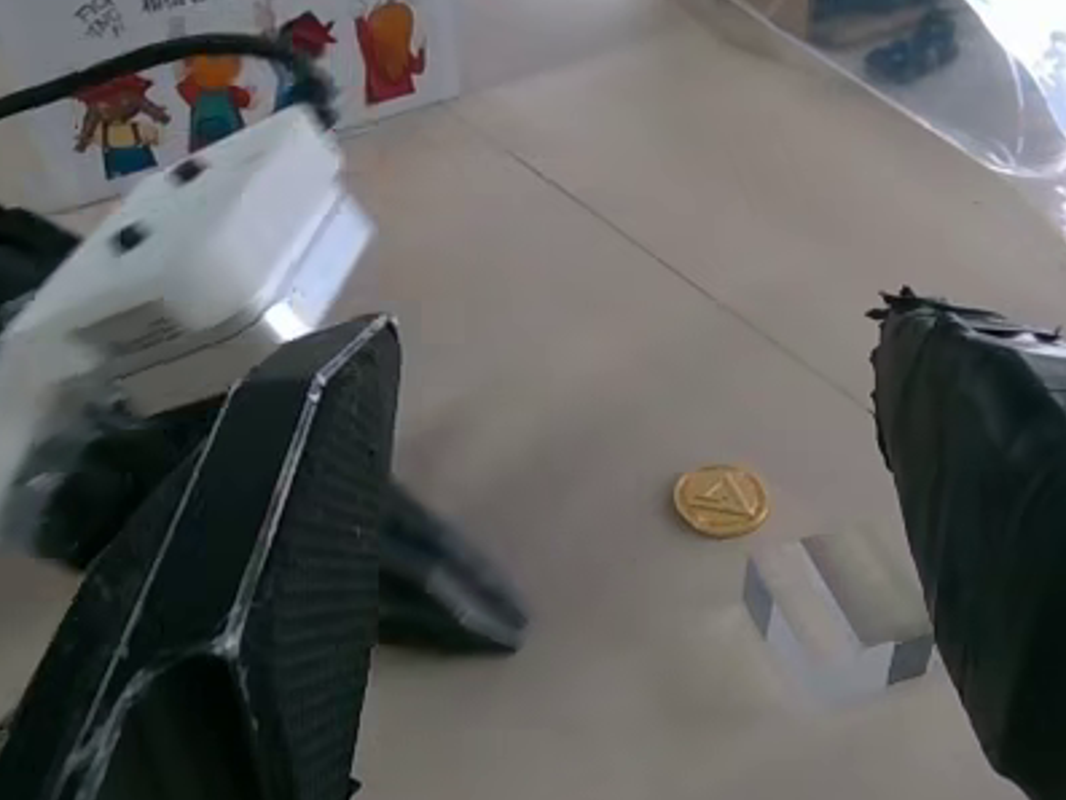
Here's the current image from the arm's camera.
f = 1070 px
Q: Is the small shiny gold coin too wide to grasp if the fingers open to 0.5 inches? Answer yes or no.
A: yes
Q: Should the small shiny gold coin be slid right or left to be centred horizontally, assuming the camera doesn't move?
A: left
